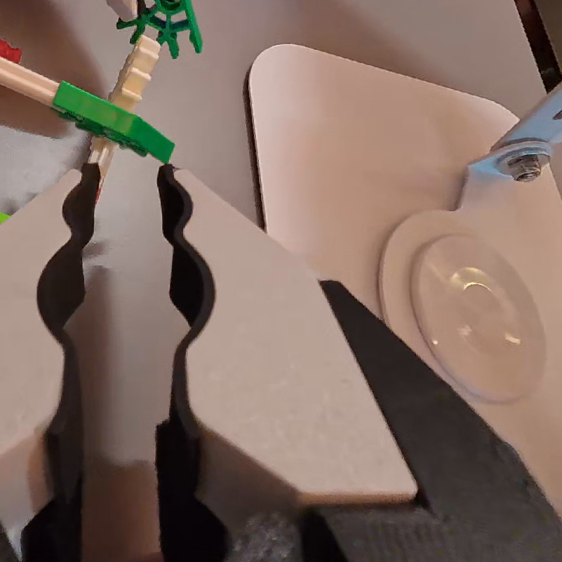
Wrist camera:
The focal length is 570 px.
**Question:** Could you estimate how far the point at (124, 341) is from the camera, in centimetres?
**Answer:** 16.0 cm

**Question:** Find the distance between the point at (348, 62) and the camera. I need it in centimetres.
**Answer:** 25.8 cm

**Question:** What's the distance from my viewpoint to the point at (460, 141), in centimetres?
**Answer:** 28.3 cm

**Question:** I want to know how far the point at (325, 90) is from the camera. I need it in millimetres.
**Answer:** 243 mm

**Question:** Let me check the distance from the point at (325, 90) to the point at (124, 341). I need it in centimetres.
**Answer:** 14.2 cm

